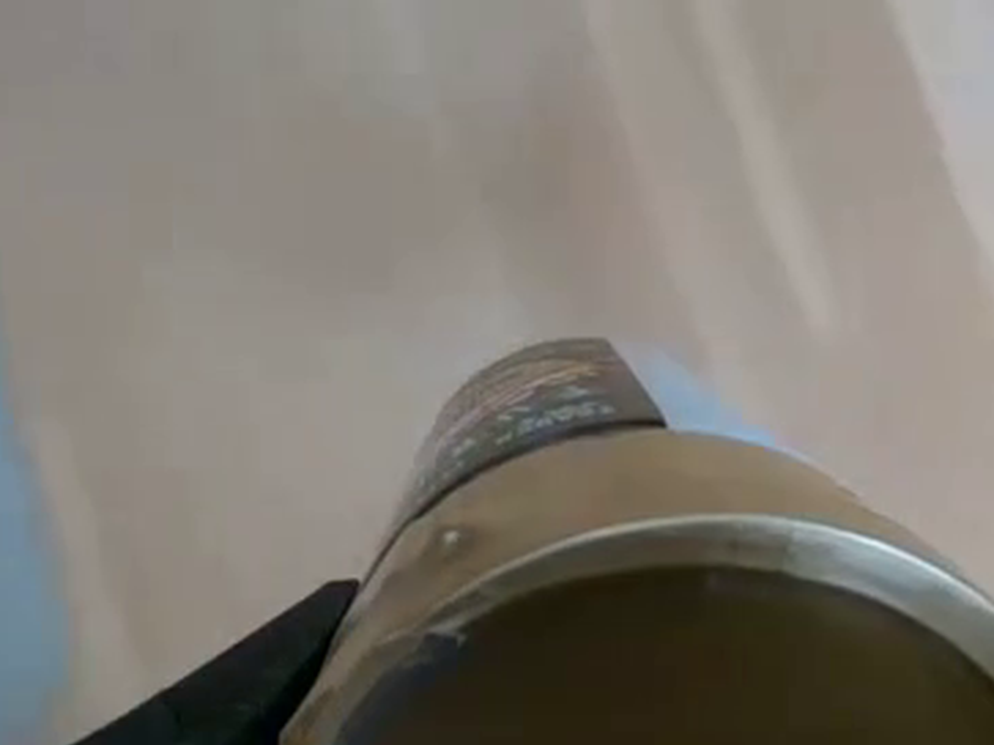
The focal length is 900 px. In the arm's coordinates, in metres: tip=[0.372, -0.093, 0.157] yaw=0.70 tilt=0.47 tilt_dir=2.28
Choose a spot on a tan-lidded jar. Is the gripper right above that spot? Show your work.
Tan-lidded jar: at (683, 740)
Going straight down, the gripper lands at: (609, 629)
Gap right in the picture ≈ 0.002 m
Gap up in the picture ≈ -0.006 m
Picture right, in the arm's axes = (cos(yaw), sin(yaw)) = (cos(0.70), sin(0.70)) = (0.765, 0.644)
Picture up, in the arm's axes = (-sin(yaw), cos(yaw)) = (-0.644, 0.765)
Move = gap right × picture right + gap up × picture up = 0.002 × (0.765, 0.644) + (-0.006) × (-0.644, 0.765) = (0.005, -0.003) m
New position = tip + move = (0.372, -0.093) + (0.005, -0.003) = (0.377, -0.096) m
Distance to move = √(0.005² + (-0.003)²) = 0.006 m
Lined up (within 0.02 m)? 0.006 < 0.02, so yes
